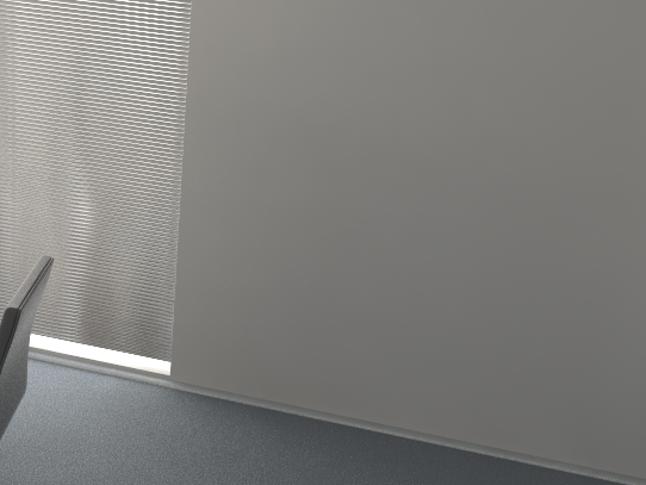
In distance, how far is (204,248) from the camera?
15.8 feet

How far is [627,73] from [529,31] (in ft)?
1.32

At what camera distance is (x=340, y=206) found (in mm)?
4610

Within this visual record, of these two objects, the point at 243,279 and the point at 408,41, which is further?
the point at 243,279

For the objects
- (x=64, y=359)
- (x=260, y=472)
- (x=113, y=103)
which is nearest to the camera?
(x=260, y=472)

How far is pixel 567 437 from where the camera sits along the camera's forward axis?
185 inches

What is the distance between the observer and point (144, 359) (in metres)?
5.19

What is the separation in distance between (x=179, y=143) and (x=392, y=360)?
137cm

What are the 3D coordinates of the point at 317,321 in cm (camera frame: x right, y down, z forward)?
(-3, 36, 480)

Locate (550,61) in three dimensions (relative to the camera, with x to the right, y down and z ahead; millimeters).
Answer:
(876, -698, 4253)

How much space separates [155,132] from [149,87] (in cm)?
20

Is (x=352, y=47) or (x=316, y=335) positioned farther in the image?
(x=316, y=335)

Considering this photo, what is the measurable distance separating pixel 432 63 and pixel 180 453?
1932 millimetres

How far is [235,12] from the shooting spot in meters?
4.46

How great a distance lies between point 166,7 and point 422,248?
1.51 m

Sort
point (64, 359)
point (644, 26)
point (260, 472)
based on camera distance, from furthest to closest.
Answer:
point (64, 359), point (260, 472), point (644, 26)

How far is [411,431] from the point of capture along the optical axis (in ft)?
15.9

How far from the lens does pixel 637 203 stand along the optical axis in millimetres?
4339

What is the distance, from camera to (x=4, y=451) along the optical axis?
4.33 metres

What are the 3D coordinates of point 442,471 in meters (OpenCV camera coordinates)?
(0.52, 1.00, 4.59)

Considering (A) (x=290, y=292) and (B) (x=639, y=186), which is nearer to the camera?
(B) (x=639, y=186)

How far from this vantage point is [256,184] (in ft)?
15.3

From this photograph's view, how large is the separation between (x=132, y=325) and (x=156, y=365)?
0.23m
